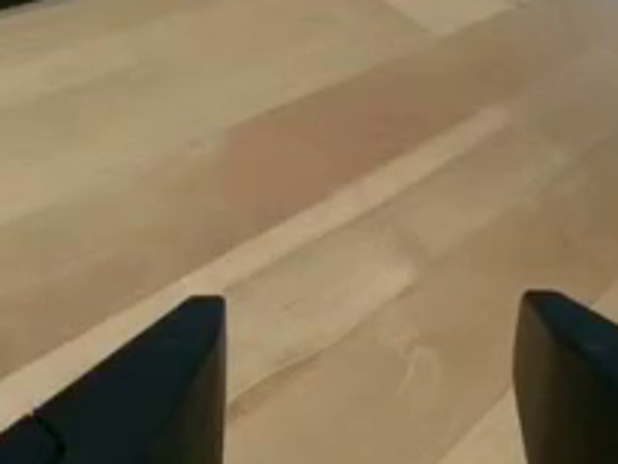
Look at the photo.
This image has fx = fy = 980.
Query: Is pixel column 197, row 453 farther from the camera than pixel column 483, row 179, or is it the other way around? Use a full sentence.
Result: In this photo, of pixel column 197, row 453 and pixel column 483, row 179, the more distant one is pixel column 483, row 179.
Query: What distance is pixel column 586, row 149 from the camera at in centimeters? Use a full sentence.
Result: From where the picture was taken, pixel column 586, row 149 is about 43.5 cm away.
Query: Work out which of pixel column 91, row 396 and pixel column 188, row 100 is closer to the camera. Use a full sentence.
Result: Looking at pixel column 91, row 396 and pixel column 188, row 100, what sits nearer the lens is pixel column 91, row 396.
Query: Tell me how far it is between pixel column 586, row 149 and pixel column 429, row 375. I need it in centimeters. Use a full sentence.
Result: The estimated distance from pixel column 429, row 375 to pixel column 586, row 149 is 17.8 cm.
